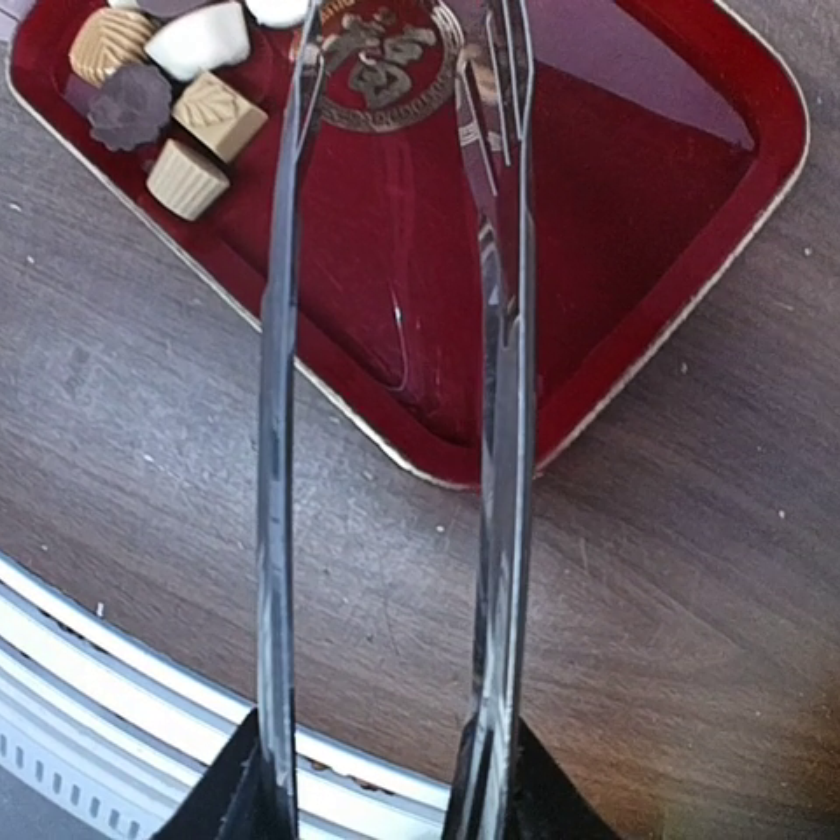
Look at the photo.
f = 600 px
- the chocolate @ (128, 112) sideways distance from gripper: 7.7 cm left
- lateral move to align with the red tray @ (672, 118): 9.0 cm right
- axial distance tip to the chocolate @ (128, 112): 11.8 cm
- the red tray camera range: 15.1 cm
